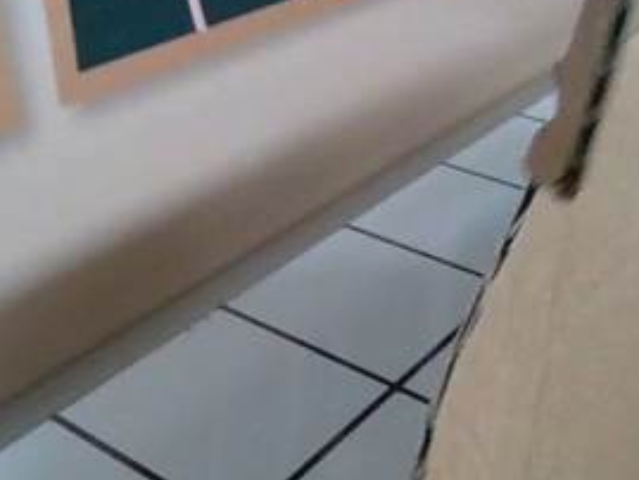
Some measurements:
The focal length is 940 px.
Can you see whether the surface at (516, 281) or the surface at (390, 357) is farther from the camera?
I'd go with the surface at (390, 357).
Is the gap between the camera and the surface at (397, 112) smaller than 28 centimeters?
no
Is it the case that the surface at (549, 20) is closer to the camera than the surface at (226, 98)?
no
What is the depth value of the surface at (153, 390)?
Close to 38.7 centimeters.
